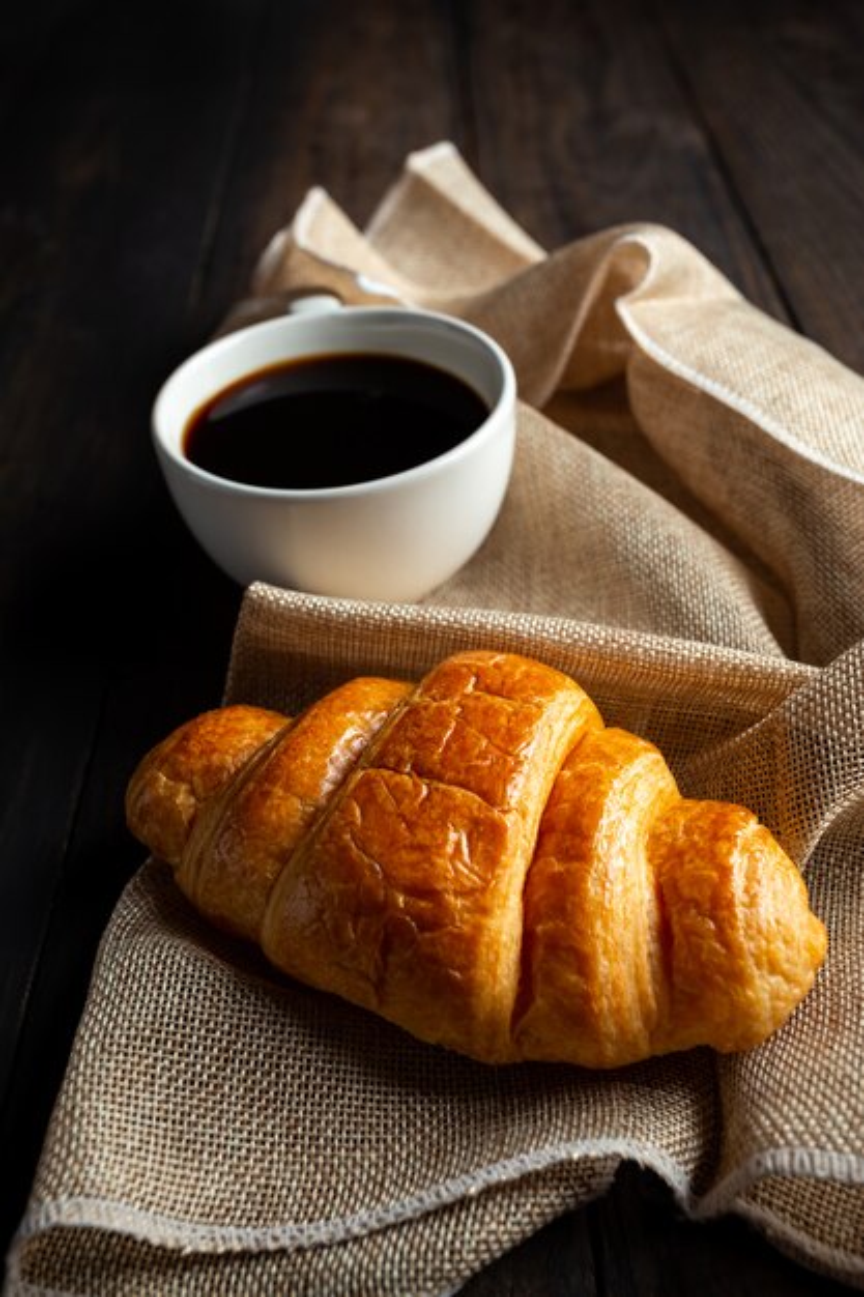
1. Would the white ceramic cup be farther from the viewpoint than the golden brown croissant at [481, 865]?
Yes.
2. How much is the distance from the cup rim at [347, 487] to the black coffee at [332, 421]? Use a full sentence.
Measured point to point, the cup rim at [347, 487] and the black coffee at [332, 421] are 5.0 cm apart.
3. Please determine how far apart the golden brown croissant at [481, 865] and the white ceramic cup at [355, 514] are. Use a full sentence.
The estimated distance from the white ceramic cup at [355, 514] to the golden brown croissant at [481, 865] is 11.6 cm.
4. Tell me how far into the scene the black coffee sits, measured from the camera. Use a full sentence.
Judging by eye, the black coffee is 53.2 cm from the camera.
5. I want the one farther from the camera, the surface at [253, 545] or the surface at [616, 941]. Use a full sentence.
Comparing the surface at [616, 941] and the surface at [253, 545], the more distant object is the surface at [253, 545].
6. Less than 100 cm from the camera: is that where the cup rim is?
Yes.
